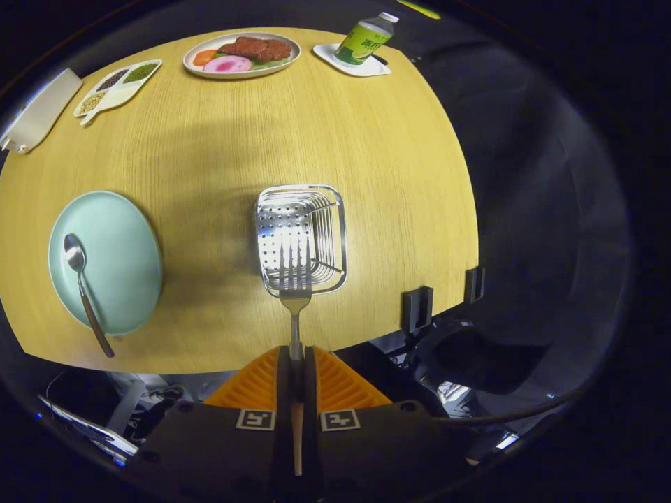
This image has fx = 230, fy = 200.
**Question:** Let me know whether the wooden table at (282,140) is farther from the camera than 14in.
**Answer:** no

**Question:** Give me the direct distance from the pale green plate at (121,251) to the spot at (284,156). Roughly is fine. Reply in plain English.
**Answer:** Straight-line distance, the pale green plate at (121,251) to the spot at (284,156): 10in.

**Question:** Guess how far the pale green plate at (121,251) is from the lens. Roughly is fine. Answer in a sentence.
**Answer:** The pale green plate at (121,251) lies at roughly 8in from the camera.

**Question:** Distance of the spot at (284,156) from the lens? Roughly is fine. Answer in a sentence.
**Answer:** The range from the camera to the spot at (284,156) is 11in.

